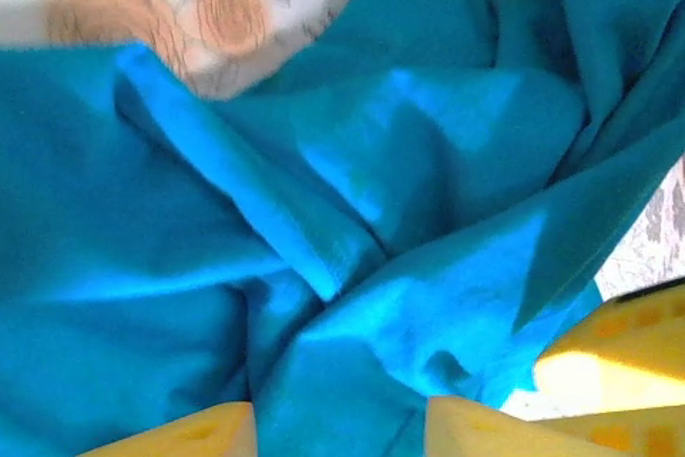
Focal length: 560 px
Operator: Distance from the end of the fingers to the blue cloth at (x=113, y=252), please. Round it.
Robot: 3 inches.
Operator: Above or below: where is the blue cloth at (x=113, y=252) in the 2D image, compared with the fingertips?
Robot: Above.
